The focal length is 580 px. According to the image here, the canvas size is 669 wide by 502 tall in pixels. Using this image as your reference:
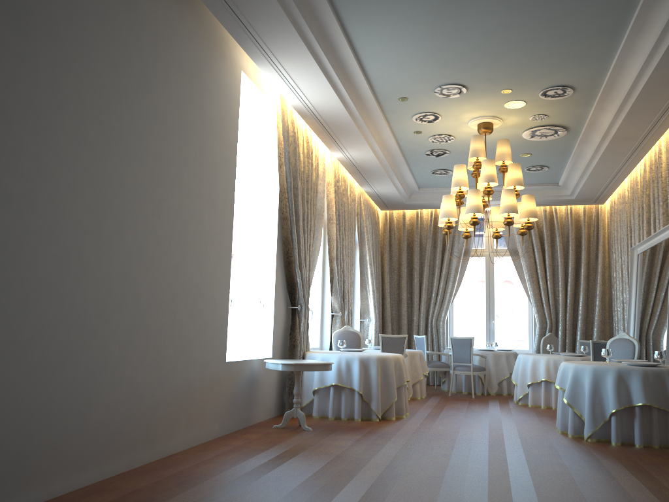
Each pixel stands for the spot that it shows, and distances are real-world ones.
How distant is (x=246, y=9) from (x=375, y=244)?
322 inches

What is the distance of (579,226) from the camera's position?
1298 centimetres

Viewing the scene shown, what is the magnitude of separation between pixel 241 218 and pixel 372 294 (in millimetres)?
5087

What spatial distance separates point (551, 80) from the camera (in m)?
7.27

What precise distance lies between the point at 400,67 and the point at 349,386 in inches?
160

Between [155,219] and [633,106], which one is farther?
[633,106]

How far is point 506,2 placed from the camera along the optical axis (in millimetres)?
5619

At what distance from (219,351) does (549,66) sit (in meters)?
5.04

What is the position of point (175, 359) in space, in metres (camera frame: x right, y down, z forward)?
(-1.43, 0.98, 5.19)

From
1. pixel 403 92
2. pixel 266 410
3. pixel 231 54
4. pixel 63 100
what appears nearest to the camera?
pixel 63 100

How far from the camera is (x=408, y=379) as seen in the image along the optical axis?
810 centimetres

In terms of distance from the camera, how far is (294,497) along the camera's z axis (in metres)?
3.91

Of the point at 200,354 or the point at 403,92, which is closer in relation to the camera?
the point at 200,354

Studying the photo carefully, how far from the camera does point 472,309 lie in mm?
19790

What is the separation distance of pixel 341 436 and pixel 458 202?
4.15m

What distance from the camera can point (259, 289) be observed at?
7676mm

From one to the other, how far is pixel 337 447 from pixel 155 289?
92.2 inches

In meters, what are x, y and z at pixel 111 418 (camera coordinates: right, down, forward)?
(-1.66, 1.25, 4.31)

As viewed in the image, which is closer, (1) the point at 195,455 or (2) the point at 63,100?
(2) the point at 63,100

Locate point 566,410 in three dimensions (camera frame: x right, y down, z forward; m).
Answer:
(2.77, 1.90, 6.93)

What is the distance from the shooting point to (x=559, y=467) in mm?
5067

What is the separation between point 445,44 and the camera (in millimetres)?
6461

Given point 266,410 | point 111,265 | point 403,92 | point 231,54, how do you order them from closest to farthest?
point 111,265 < point 231,54 < point 266,410 < point 403,92
